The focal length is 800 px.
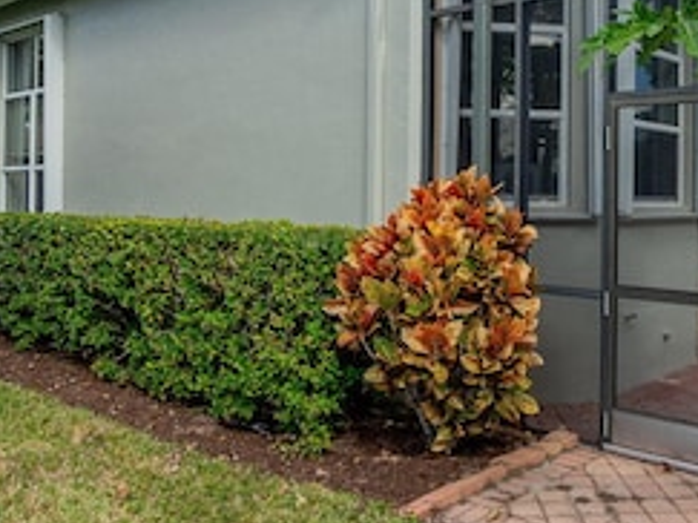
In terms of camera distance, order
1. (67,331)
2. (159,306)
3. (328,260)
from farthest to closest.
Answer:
(67,331), (159,306), (328,260)

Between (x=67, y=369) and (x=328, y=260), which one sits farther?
(x=67, y=369)

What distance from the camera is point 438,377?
4465mm

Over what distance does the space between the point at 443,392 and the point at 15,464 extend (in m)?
2.43

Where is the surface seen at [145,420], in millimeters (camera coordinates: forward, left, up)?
(5794, 1286, -1031)

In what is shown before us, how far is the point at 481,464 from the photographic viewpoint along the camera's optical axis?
4573 mm

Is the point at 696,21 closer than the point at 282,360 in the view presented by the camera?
Yes

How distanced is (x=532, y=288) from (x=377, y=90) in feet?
6.41

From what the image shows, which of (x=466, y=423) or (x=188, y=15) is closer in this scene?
(x=466, y=423)

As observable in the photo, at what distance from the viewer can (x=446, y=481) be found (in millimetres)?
4380

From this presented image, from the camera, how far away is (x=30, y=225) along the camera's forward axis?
7742mm

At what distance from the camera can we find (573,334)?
524 centimetres

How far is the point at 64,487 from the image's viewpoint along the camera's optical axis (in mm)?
4651

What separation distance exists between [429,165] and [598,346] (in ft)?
5.67

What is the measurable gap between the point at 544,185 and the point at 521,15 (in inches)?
45.6

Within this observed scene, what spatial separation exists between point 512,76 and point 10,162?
8031 mm

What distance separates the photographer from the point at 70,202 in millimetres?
9796

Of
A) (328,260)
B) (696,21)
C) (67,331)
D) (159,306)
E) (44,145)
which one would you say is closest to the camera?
(696,21)

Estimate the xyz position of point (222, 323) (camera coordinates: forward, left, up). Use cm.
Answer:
(548, 76, -38)

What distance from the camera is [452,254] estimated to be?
14.5 feet

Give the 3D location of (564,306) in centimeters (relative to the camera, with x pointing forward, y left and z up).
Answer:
(521, -146, -30)

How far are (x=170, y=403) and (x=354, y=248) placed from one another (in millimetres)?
2118

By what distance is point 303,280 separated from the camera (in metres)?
4.98
